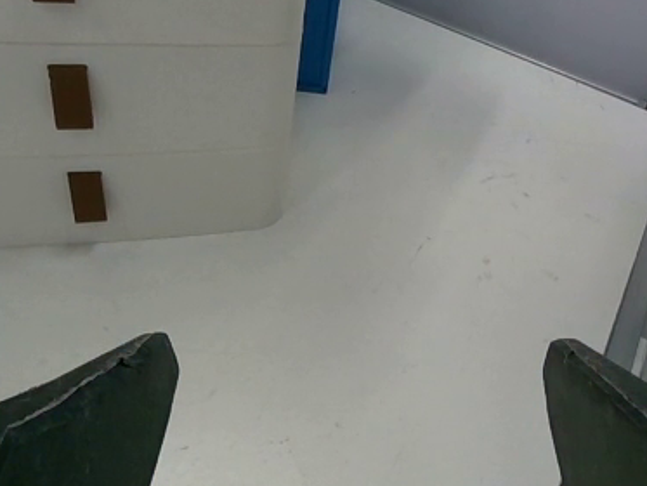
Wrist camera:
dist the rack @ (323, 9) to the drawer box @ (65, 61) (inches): 10.9
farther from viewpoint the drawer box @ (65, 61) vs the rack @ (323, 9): rack
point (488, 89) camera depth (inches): 27.8
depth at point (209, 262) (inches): 19.3
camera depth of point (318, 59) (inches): 25.1
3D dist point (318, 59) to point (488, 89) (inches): 7.4
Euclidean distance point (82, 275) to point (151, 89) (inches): 5.5
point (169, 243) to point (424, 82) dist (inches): 13.3
